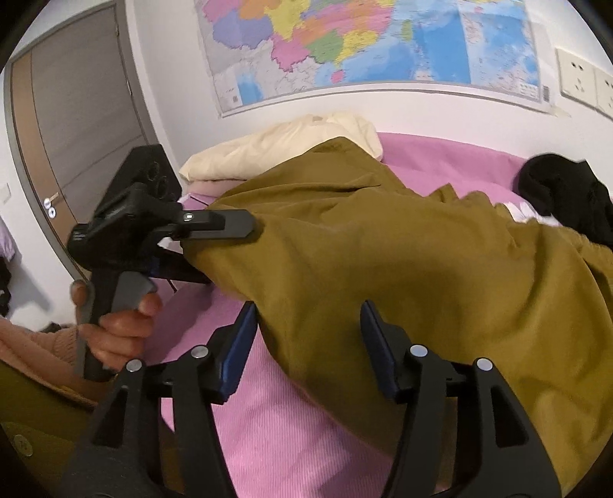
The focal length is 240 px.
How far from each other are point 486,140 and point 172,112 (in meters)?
1.34

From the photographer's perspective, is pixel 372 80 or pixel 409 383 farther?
pixel 372 80

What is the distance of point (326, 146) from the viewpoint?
0.33 meters

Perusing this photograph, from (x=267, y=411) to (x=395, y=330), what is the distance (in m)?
0.12

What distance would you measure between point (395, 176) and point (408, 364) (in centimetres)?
27.0

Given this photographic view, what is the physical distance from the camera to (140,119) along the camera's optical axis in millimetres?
1008

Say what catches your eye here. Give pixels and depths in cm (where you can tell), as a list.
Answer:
- black garment (563,195)
- cream pillow (287,149): 38.3 cm
- mustard garment (402,261)
- coloured map (364,50)

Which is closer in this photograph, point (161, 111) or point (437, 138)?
point (437, 138)

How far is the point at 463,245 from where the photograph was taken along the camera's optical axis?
0.17 m

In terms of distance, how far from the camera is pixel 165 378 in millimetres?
64

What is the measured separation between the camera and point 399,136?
0.41m

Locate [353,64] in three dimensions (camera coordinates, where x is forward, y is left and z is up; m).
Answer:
(0.382, -0.099, 0.402)

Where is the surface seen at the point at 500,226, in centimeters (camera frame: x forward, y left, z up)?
(17.3, -19.0, 2.4)

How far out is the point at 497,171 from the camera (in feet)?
0.98

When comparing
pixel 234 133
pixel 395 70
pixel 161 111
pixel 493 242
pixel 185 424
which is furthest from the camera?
pixel 161 111

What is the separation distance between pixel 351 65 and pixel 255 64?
29.0 centimetres

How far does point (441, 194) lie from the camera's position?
0.27 m

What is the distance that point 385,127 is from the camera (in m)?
0.43
